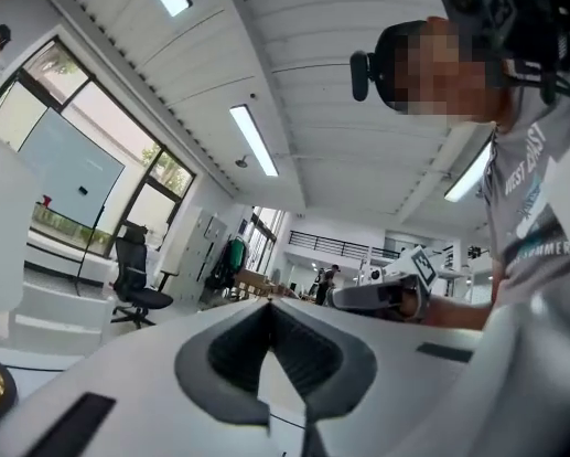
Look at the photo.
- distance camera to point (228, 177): 3.492 m
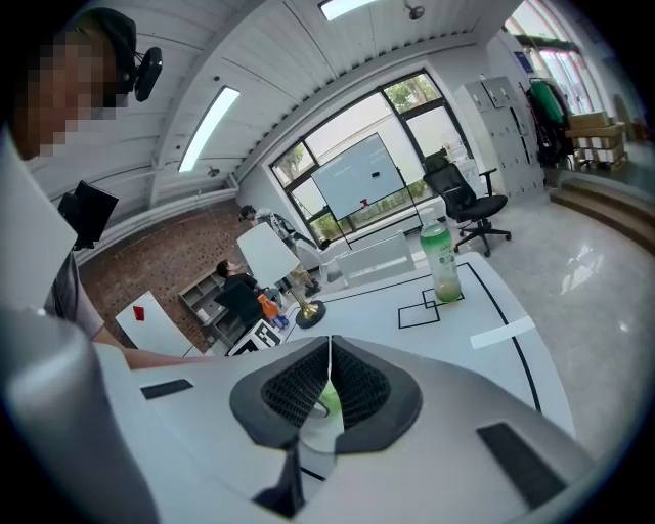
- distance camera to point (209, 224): 2.464 m
